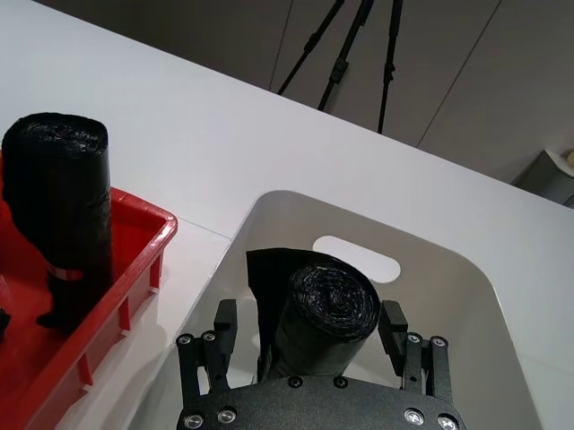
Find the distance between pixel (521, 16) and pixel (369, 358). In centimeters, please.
179.7 centimeters
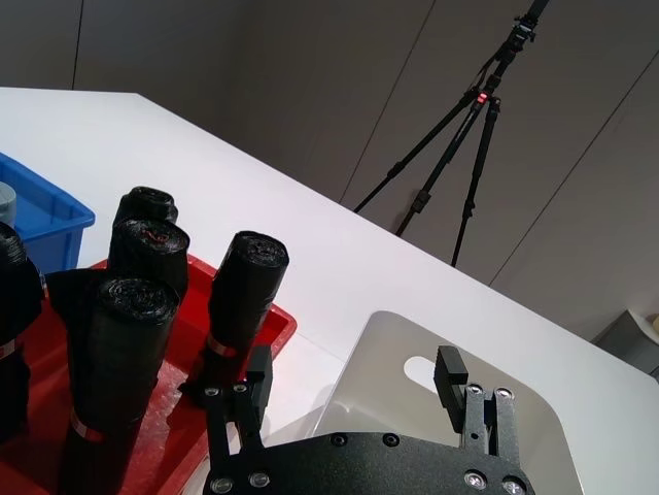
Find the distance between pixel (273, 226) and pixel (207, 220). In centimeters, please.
11.5 centimeters
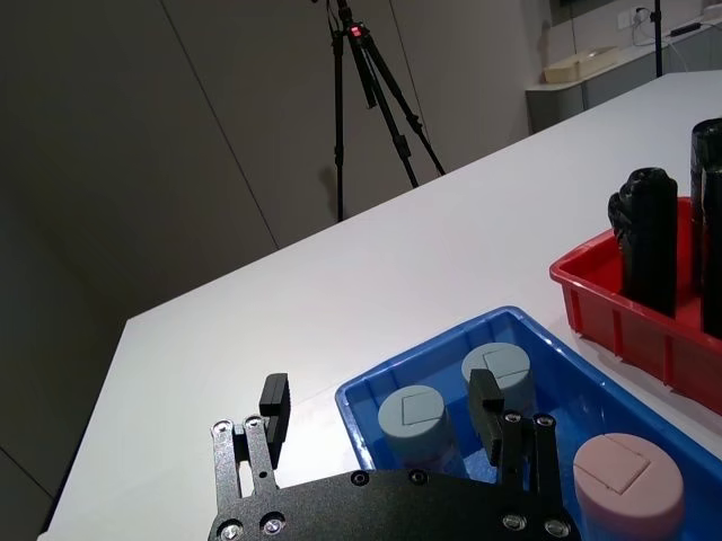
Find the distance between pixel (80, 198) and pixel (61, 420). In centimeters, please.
91.9 centimeters
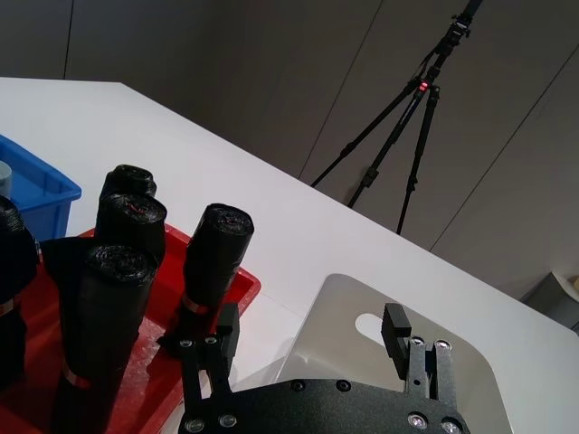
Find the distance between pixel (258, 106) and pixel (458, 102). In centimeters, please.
109.9 centimeters
